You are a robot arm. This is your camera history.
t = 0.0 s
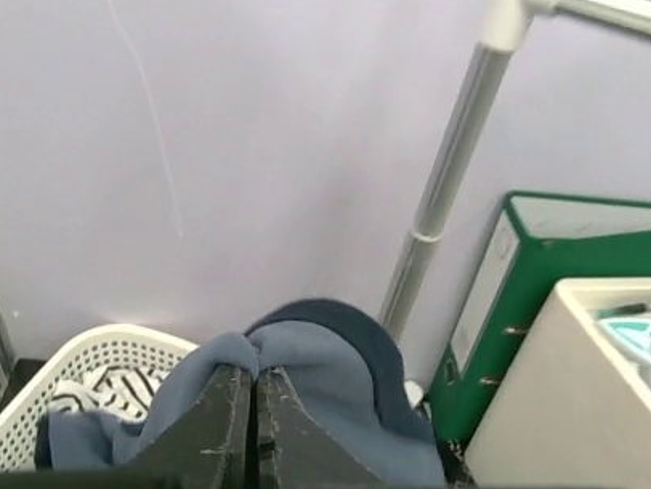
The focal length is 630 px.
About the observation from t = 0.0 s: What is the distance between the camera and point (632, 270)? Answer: about 616 mm
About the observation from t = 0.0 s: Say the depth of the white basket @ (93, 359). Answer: about 702 mm
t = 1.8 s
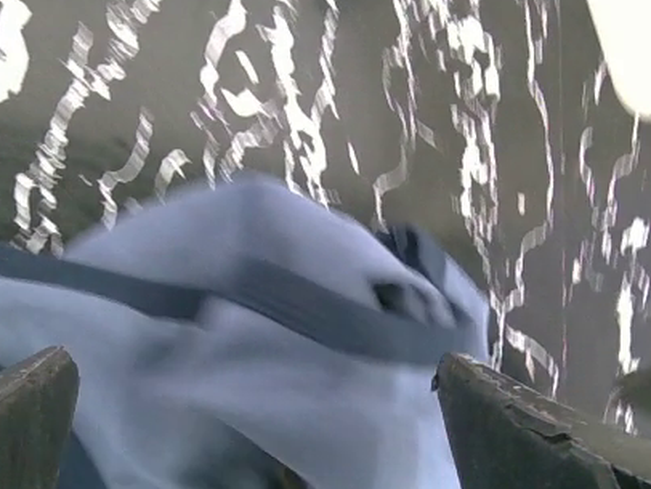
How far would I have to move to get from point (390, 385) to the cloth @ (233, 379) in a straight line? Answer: about 47 mm
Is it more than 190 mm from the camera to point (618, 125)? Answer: yes
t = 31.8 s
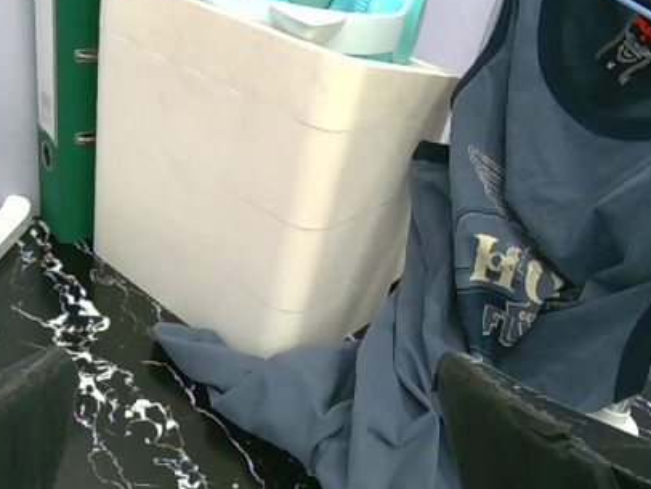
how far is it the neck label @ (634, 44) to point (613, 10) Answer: about 27 mm
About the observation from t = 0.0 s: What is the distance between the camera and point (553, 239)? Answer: about 567 mm
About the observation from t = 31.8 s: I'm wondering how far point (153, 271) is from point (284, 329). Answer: about 158 mm
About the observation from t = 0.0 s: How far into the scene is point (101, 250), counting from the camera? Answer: about 649 mm
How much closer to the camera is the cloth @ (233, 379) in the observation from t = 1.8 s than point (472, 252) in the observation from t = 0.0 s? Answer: 481 mm
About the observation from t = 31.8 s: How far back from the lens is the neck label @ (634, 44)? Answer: about 420 mm
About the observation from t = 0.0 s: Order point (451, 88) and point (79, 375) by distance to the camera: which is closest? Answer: point (451, 88)
